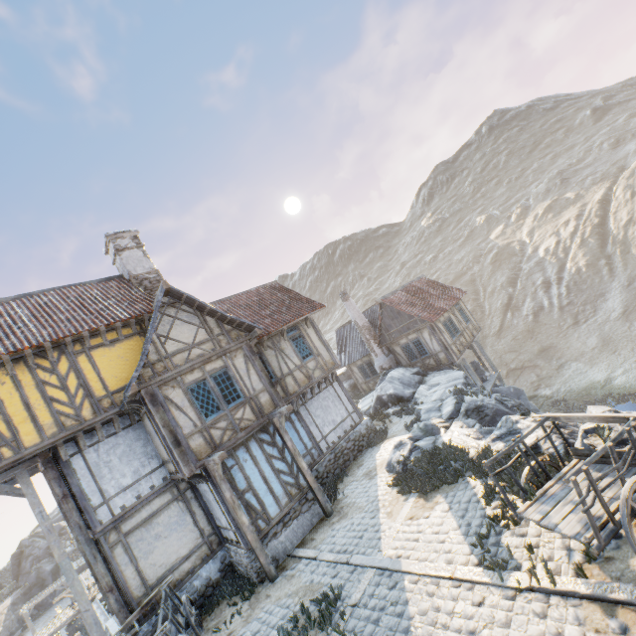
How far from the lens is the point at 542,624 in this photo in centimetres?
467

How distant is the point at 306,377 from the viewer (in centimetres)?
1479

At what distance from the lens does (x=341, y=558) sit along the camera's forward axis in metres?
8.58

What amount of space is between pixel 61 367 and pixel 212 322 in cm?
493

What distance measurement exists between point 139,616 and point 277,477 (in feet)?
17.4

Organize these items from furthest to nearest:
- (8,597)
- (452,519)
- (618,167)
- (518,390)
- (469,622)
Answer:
(618,167)
(8,597)
(518,390)
(452,519)
(469,622)

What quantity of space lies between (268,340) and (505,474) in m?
10.0

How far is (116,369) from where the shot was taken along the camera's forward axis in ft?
37.3

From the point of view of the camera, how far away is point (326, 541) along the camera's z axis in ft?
32.5

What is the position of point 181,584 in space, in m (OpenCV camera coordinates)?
(-4.40, 8.59, 10.24)

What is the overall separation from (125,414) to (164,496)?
3.14 meters

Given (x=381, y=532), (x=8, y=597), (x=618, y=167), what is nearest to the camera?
(x=381, y=532)

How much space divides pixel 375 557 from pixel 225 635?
468 centimetres

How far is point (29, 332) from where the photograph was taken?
1055 cm

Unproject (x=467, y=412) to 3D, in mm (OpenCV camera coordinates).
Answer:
(5846, 3709, 12430)

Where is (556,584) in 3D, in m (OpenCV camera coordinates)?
(3.73, 4.18, 4.98)

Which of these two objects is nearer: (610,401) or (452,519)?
(452,519)

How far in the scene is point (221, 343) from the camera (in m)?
12.0

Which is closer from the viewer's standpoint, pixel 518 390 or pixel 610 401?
pixel 518 390

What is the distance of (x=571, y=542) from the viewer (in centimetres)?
554

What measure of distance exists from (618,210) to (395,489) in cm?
4871

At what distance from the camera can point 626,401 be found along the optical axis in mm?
23156
